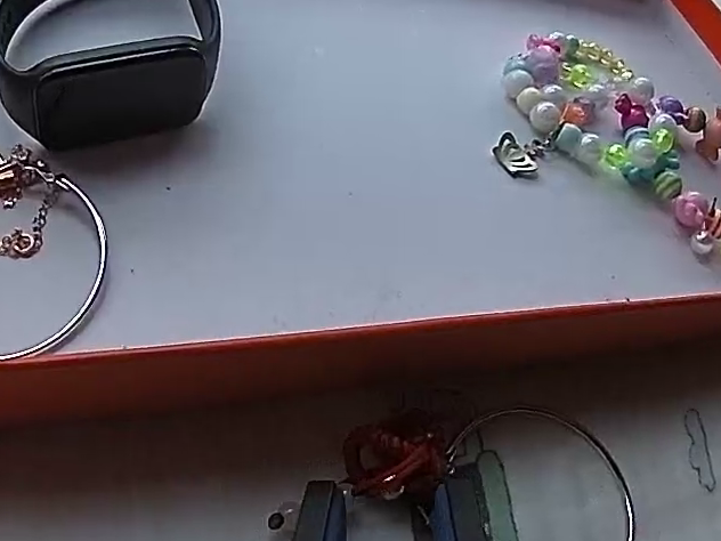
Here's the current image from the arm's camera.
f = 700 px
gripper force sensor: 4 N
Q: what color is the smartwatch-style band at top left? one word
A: Black
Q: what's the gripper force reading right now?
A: The gripper force sensor reads 4 N.
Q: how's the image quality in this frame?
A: Soft and a bit grainy
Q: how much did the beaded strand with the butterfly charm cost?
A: Can't tell the price from a photo.
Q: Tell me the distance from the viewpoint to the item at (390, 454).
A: Around 142 millimetres.
